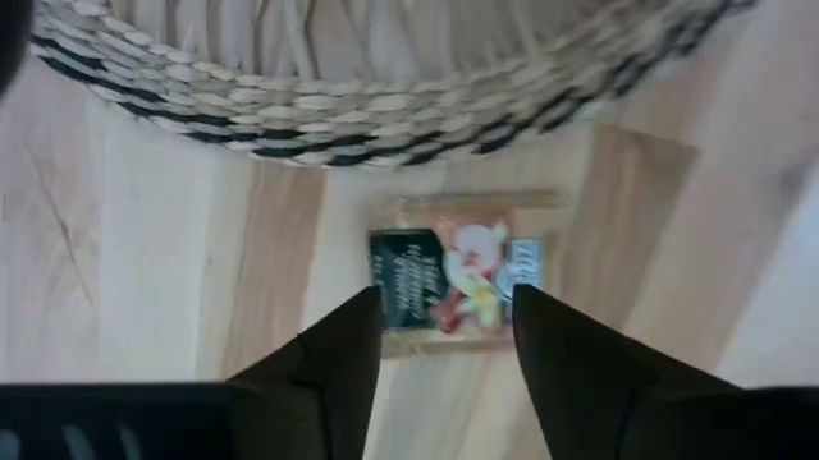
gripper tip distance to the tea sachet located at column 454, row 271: 0.050 m.
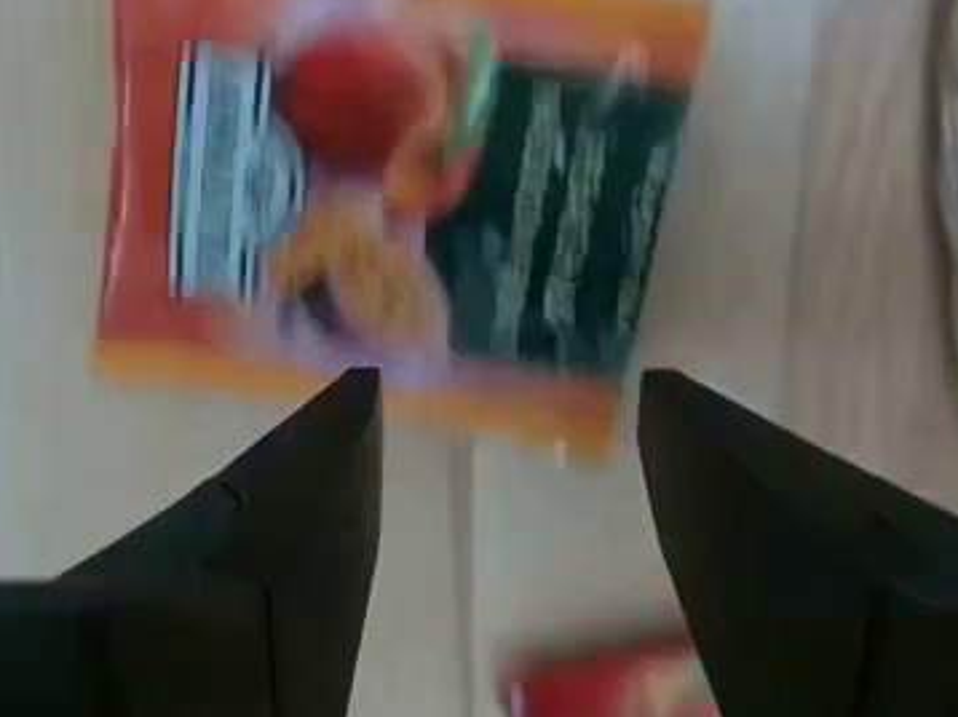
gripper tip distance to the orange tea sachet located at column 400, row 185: 0.030 m.
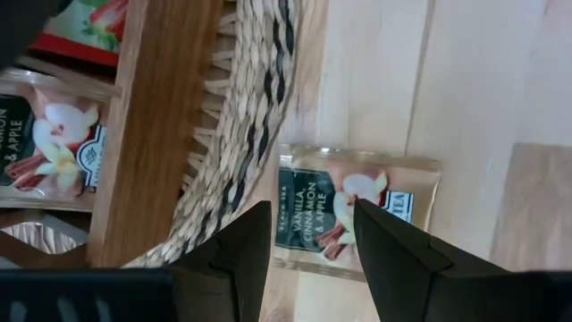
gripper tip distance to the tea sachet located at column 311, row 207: 0.037 m.
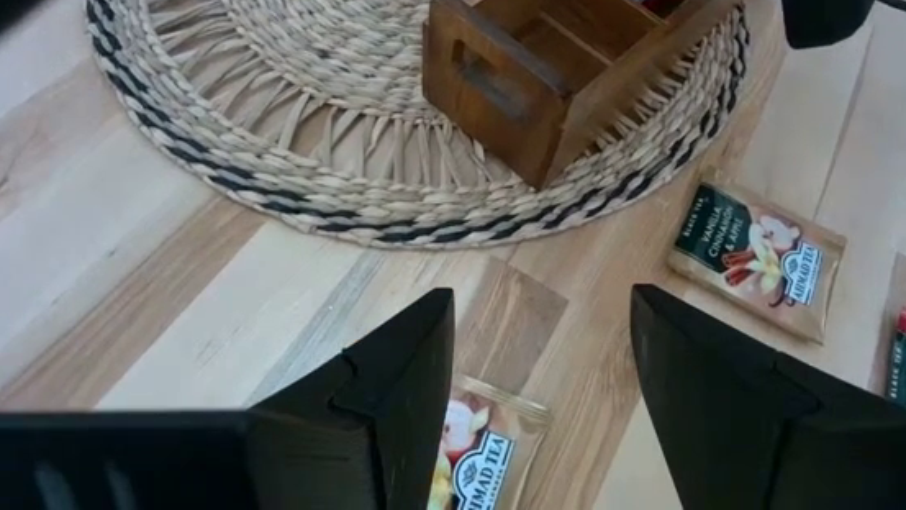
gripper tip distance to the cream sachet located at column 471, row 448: 0.110 m.
